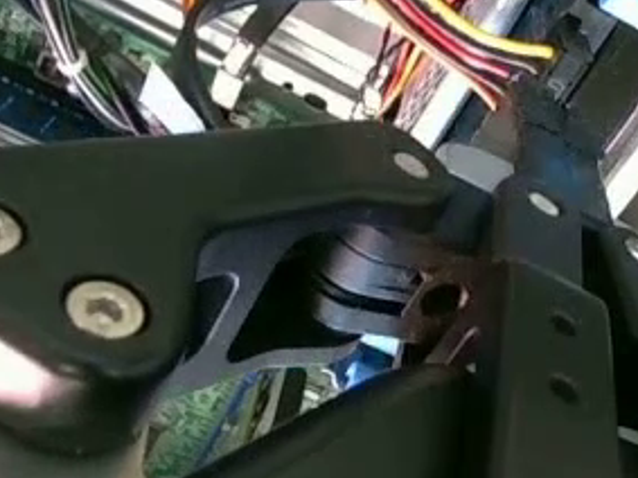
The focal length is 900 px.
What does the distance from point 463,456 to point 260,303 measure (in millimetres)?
41

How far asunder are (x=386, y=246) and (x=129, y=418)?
0.045m

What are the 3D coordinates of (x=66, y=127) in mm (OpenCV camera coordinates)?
(-86, -39, 326)

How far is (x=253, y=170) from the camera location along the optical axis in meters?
0.099

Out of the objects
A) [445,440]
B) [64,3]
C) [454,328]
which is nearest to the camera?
[445,440]

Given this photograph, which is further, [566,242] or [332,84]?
[332,84]

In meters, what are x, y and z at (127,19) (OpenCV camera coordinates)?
(-0.067, -0.078, 0.329)

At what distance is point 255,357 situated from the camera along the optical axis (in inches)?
4.35

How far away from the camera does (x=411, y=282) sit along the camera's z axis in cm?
11.4

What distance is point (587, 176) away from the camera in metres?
0.134

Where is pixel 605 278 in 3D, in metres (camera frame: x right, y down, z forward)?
(0.038, 0.005, 0.114)

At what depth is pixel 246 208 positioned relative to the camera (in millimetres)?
93

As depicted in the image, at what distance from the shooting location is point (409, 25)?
0.163m

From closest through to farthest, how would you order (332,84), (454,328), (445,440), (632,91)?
(445,440)
(454,328)
(632,91)
(332,84)

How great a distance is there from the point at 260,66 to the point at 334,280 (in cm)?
23.1

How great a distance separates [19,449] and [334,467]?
24mm

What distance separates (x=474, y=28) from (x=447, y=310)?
68mm

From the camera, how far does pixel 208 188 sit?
0.307 feet

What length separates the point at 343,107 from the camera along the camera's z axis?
0.334m

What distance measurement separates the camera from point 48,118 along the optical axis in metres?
0.327

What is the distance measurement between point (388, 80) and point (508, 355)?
0.185 m

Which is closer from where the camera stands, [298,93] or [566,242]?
[566,242]
